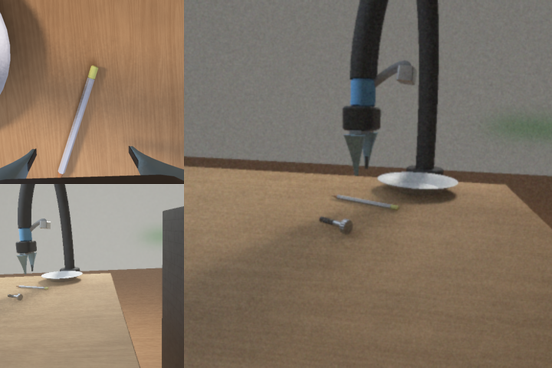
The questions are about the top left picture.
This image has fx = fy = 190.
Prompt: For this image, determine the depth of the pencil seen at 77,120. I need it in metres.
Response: 0.196

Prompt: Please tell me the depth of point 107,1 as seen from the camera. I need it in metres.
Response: 0.189

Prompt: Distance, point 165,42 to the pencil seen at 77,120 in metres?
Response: 0.124

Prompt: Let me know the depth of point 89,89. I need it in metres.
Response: 0.192

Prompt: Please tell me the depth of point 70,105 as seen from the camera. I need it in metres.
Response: 0.200

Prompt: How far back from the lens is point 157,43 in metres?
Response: 0.200

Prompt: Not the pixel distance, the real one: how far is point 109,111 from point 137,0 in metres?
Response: 0.120

